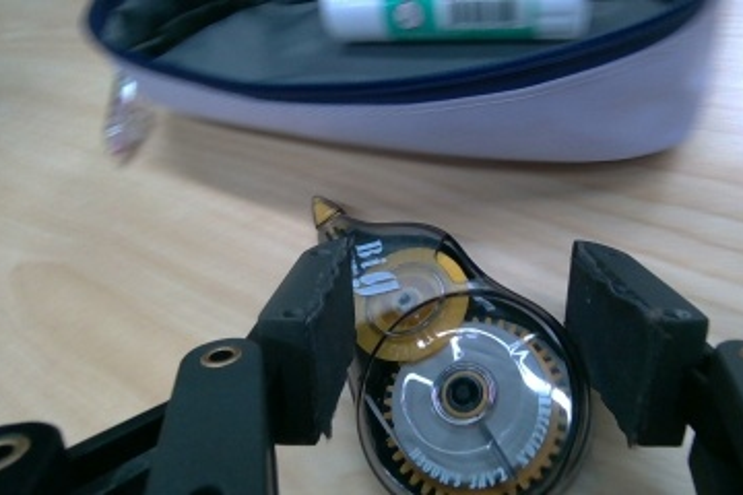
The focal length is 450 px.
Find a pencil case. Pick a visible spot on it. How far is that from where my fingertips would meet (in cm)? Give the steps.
Where the fingertips would meet: at (459, 281), depth ≈ 11.2 cm
Pencil case: at (591, 97), depth ≈ 10.3 cm
Ahead = object depth - fingertip depth = 10.3 - 11.2 = -0.9 cm
Right of the fingertips ≈ 3.0 cm
Down from the fingertips ≈ -4.3 cm
Total distance = sqrt(ahead^2 + right^2 + down^2) = sqrt((-0.9)^2 + 3.0^2 + (-4.3)^2) = 5.3 cm
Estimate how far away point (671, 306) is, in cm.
6.8
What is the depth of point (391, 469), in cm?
8.4
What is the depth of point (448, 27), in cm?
16.2
